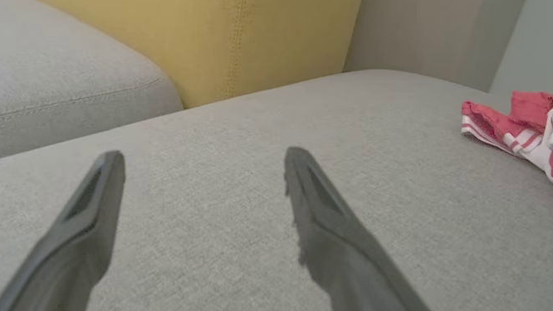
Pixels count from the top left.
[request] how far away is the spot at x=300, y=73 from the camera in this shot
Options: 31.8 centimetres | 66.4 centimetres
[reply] 66.4 centimetres
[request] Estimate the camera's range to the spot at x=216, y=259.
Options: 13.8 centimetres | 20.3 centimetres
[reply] 20.3 centimetres
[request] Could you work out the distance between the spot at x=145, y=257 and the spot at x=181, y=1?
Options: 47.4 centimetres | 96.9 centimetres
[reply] 47.4 centimetres
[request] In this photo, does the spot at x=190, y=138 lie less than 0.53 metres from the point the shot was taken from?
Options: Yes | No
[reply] Yes
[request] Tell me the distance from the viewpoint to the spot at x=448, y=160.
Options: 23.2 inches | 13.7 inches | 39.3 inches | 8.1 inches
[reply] 13.7 inches
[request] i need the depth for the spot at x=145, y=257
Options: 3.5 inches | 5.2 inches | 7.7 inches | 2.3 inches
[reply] 7.7 inches
